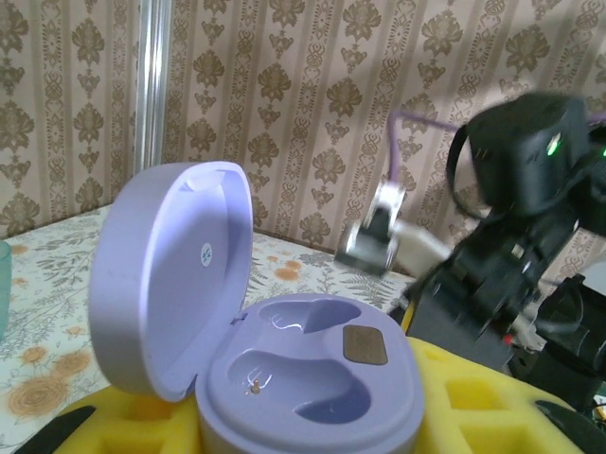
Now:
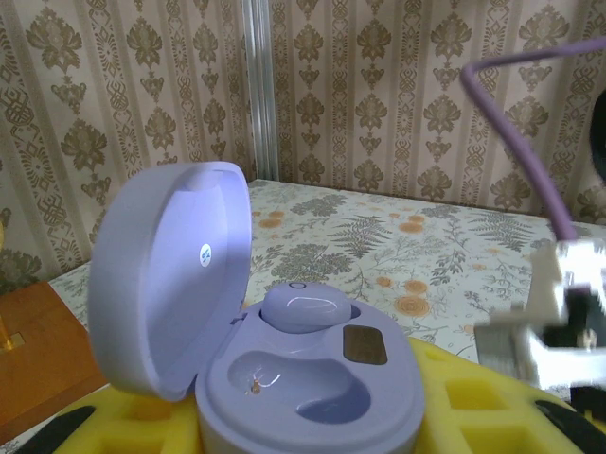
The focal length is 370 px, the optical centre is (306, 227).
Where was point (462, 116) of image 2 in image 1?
[346, 171]
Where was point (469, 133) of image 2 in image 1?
[350, 188]
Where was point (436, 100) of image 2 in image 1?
[325, 152]
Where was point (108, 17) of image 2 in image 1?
out of view
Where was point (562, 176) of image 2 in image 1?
hidden
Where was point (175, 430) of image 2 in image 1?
on the gripper
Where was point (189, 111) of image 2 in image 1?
[56, 112]
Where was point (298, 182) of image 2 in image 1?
hidden
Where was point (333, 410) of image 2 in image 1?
on the gripper
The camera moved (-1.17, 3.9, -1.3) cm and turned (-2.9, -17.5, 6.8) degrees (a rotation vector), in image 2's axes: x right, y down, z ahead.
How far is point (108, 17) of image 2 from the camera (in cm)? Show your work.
In image 1: out of view, so can't triangulate
Depth ≈ 52.5 cm
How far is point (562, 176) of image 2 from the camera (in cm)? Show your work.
In image 1: hidden, so can't triangulate
Depth ≈ 64.5 cm
